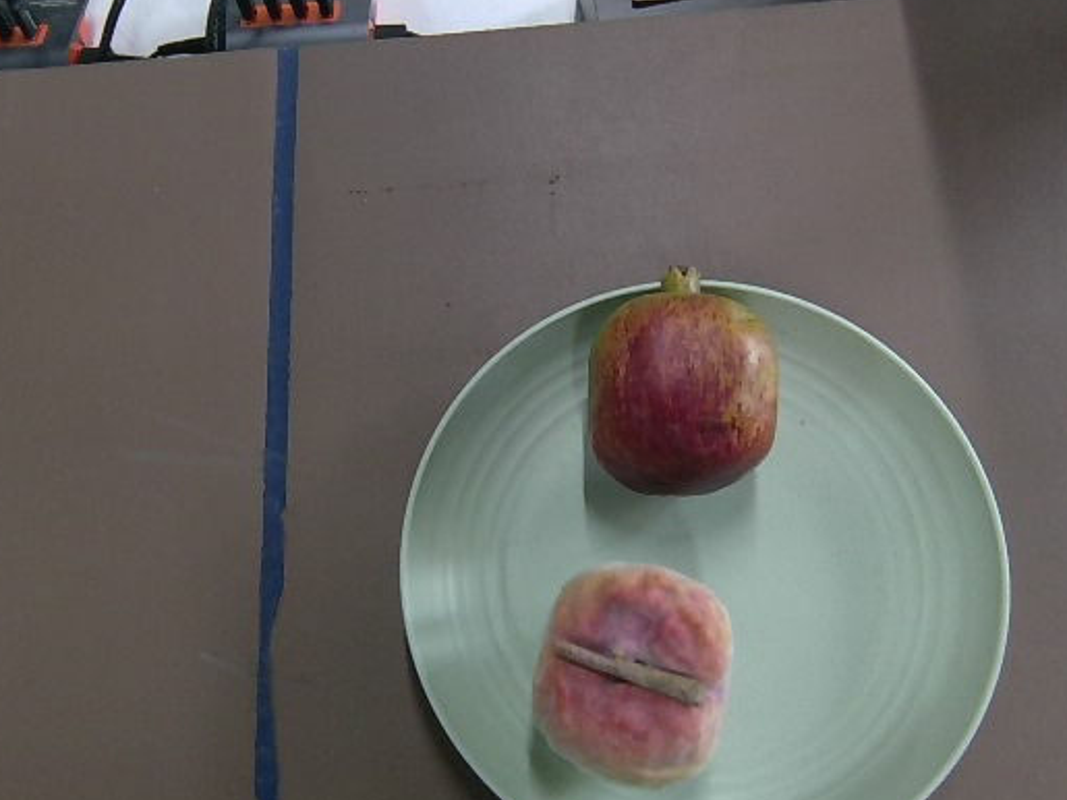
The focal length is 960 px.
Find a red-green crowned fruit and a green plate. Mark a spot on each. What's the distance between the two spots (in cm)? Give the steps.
Red-green crowned fruit: at (686, 369), depth ~ 33.4 cm
Green plate: at (852, 556), depth ~ 38.1 cm
Difference in the image plane ~ 10.4 cm
Depth difference = 38.1 - 33.4 = 4.7 cm
Distance = sqrt(difference in the image plane**2 + depth difference**2) = sqrt(10.4**2 + 4.7**2) = 11.4 cm
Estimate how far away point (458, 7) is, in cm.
57.9
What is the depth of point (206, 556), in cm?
41.0
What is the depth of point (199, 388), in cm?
42.8
